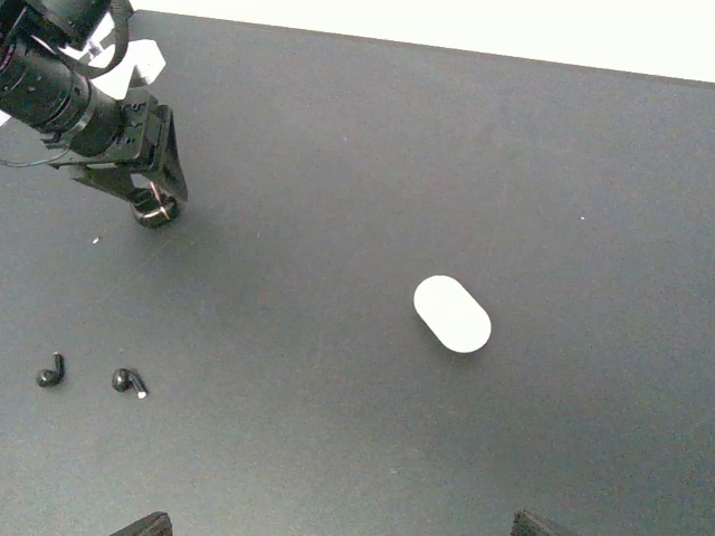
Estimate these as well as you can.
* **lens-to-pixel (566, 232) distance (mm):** 426
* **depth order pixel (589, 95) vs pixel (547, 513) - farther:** pixel (589, 95)
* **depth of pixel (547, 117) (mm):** 511
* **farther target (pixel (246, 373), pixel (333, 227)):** pixel (333, 227)
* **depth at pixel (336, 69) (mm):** 597
